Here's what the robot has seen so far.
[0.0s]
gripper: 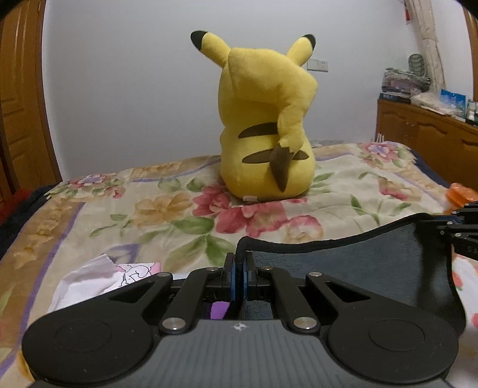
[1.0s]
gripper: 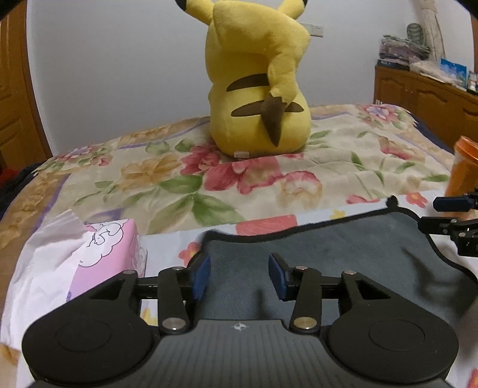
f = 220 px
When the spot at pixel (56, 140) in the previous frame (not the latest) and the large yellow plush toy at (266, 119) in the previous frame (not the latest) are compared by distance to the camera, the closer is the large yellow plush toy at (266, 119) in the previous frame (not the latest).
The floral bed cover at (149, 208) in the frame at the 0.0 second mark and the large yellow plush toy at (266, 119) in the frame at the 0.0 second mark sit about 338 mm from each other.
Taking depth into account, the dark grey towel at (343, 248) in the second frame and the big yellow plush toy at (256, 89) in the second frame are 331 mm apart.
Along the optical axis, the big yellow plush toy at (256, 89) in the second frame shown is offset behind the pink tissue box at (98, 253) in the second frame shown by 227 mm.
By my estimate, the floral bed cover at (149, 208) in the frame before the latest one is 504 mm from the camera.
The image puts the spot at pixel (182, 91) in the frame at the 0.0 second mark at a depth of 1228 mm.
